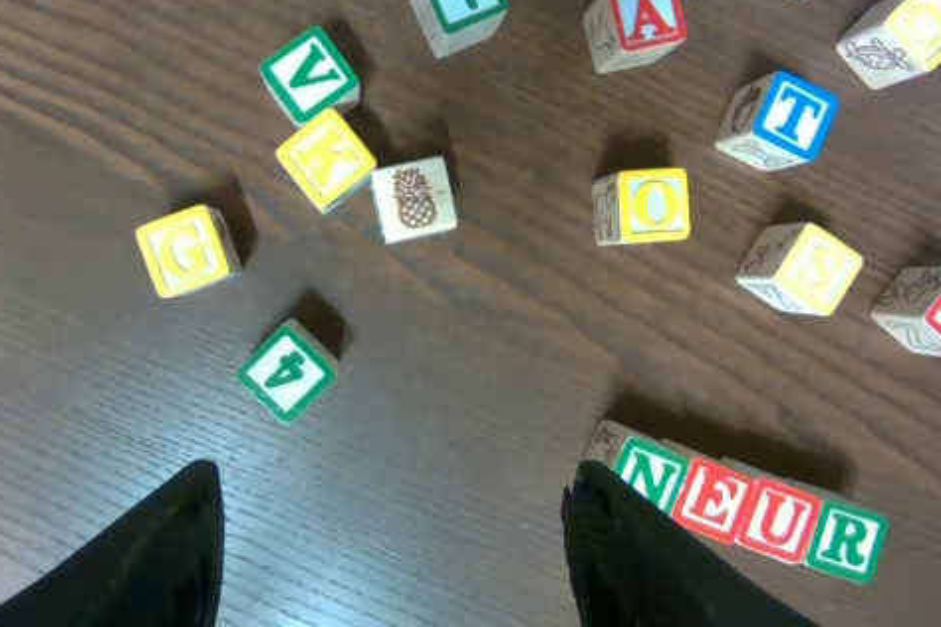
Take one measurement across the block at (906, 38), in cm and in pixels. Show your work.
True size ≈ 3.5 cm
Edges: (878, 6), (933, 69)
Size in the image = sqrt((933 - 878)^2 + (69 - 6)^2) = 84 px
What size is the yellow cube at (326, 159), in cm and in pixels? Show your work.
True size ≈ 3.3 cm
Edges: (301, 128), (352, 192)
Size in the image = sqrt((352 - 301)^2 + (192 - 128)^2) = 82 px
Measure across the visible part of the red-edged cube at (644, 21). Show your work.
True size ≈ 4.0 cm
Edges: (586, 33), (683, 13)
Size in the image = sqrt((683 - 586)^2 + (33 - 13)^2) = 99 px
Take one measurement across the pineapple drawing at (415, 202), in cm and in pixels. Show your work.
True size ≈ 2.3 cm
Edges: (409, 170), (420, 226)
Size in the image = sqrt((420 - 409)^2 + (226 - 170)^2) = 57 px
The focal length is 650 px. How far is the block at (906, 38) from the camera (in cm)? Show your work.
Depth = focal length * true size / size in the image = 650 * 3.5 / 84 = 27.1 cm
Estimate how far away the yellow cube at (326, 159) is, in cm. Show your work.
Depth = focal length * true size / size in the image = 650 * 3.3 / 82 = 26.2 cm
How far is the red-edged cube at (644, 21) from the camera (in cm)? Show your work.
Depth = focal length * true size / size in the image = 650 * 4.0 / 99 = 26.3 cm
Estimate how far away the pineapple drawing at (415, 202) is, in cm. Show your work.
Depth = focal length * true size / size in the image = 650 * 2.3 / 57 = 26.2 cm
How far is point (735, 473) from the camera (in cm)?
26.9
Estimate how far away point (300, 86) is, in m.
0.26
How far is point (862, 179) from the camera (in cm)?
30.1
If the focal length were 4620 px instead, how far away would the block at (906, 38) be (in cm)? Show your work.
Depth = focal length * true size / size in the image = 4620 * 3.5 / 84 = 192.5 cm
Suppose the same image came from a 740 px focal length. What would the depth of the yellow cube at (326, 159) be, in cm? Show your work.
Depth = focal length * true size / size in the image = 740 * 3.3 / 82 = 29.8 cm
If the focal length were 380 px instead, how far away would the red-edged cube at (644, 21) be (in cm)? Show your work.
Depth = focal length * true size / size in the image = 380 * 4.0 / 99 = 15.4 cm
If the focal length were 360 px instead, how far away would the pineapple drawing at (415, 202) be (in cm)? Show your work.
Depth = focal length * true size / size in the image = 360 * 2.3 / 57 = 14.5 cm
